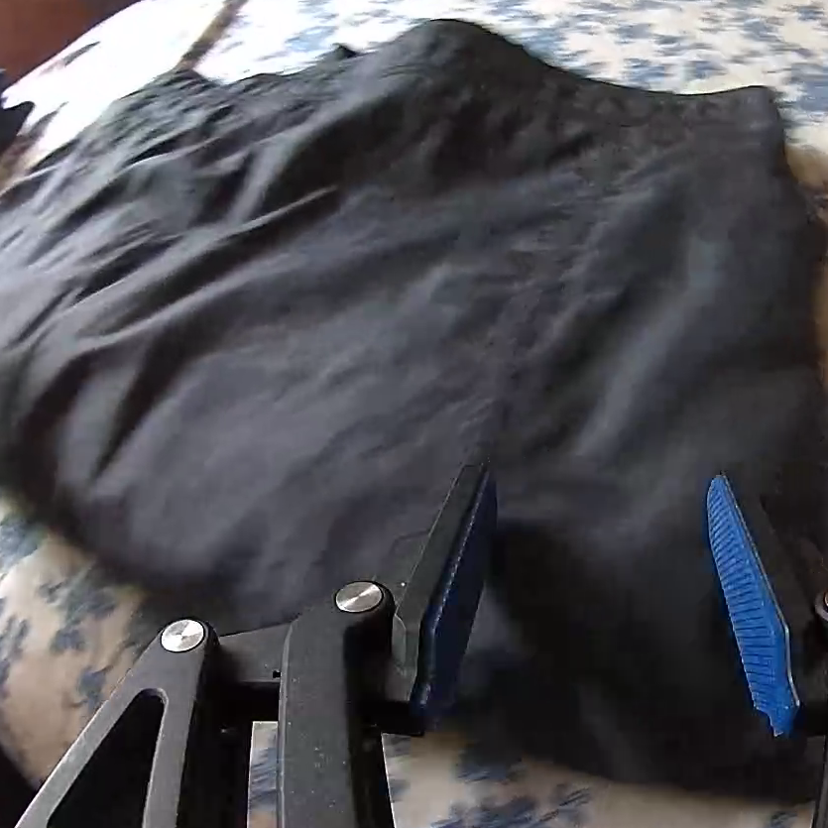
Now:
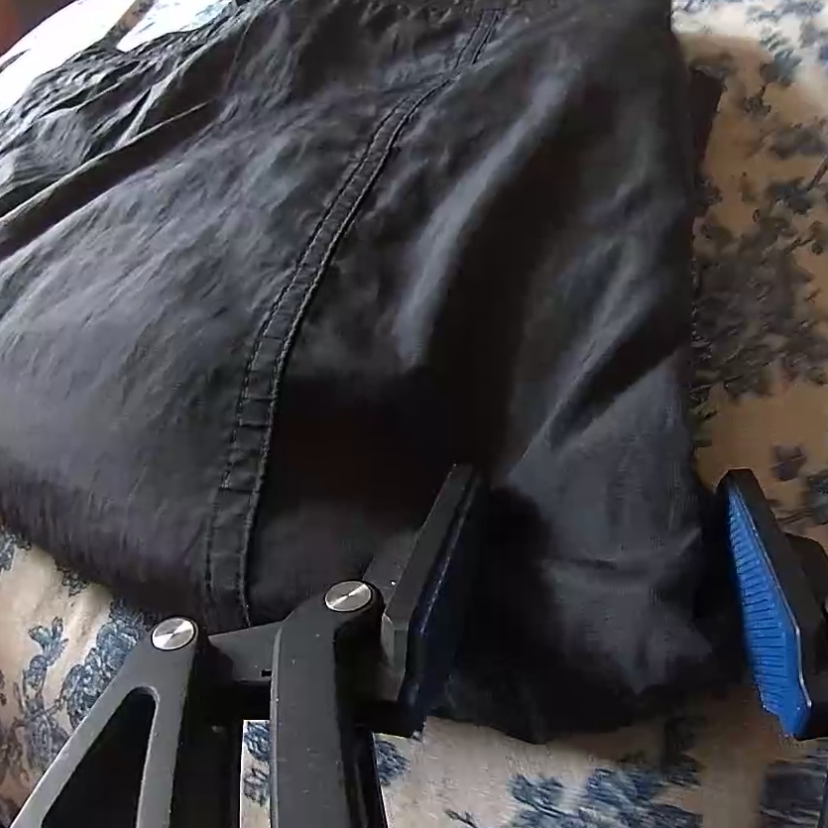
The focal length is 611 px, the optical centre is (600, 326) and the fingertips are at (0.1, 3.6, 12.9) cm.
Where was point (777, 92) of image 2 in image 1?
out of view
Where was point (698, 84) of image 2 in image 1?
[811, 229]
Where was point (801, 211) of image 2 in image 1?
out of view
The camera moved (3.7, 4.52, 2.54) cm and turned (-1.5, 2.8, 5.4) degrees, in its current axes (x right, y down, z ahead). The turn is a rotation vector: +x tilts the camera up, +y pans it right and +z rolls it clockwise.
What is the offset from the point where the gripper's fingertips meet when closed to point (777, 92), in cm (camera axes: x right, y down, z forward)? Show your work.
In image 1: out of view, so can't triangulate
Depth by eye ≈ 27.1 cm
Right of the camera ≈ 8.6 cm
Down from the camera ≈ -11.3 cm
From the fingertips = (right, down, depth) − fingertips = (8.6, -11.3, 27.1) − (0.1, 3.6, 12.9) = (8.5, -14.9, 14.2) cm
Is that point where the fingertips would close? no
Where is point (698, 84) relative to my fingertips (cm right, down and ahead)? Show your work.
In image 1: (811, 229)
Lens distortion: too large to triangulate
Depth by eye ≈ 23.9 cm
Right of the camera ≈ 4.1 cm
Down from the camera ≈ -10.1 cm
From the fingertips = (right, down, depth) − fingertips = (4.1, -10.1, 23.9) − (0.1, 3.6, 12.9) = (4.0, -13.7, 11.0) cm
Is that point where the fingertips would close? no
